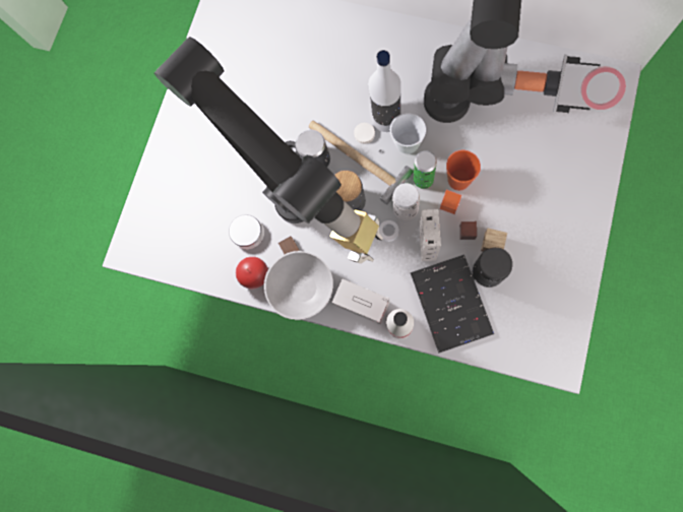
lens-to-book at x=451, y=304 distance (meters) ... 1.33
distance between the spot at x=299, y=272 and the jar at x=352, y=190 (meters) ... 0.26
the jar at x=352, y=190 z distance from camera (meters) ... 1.29
